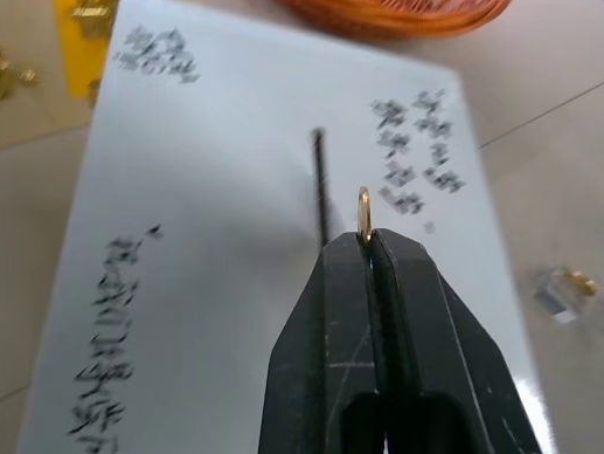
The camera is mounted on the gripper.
Operator: Check: pixel [311, 14] nearer than 30 inches to camera? Reply YES or NO.
Robot: YES
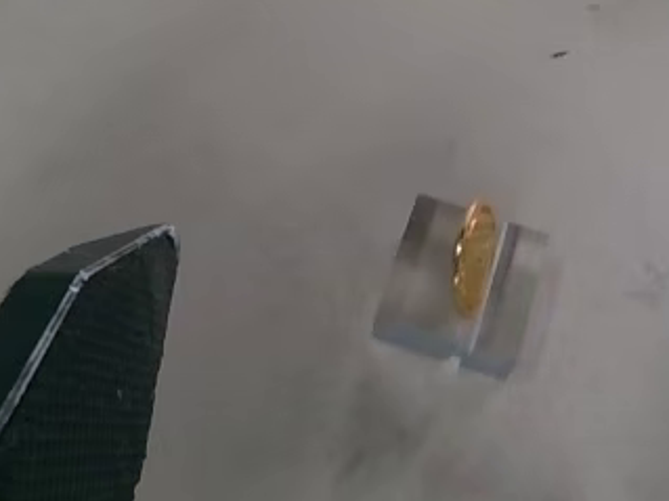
Operator: Check: pixel [296, 118] nearer than 3.4 inches to camera? Reply YES or NO.
Robot: NO
